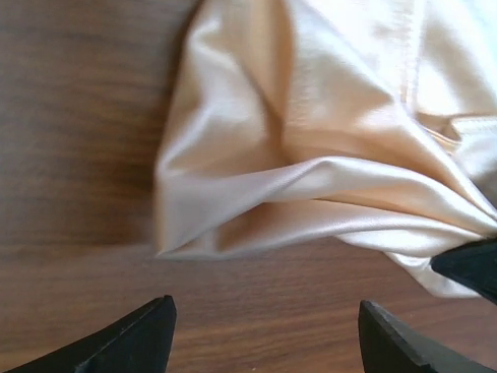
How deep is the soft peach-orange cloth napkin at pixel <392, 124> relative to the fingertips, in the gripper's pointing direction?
About 7.5 centimetres.
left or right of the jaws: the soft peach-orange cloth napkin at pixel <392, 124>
Right.
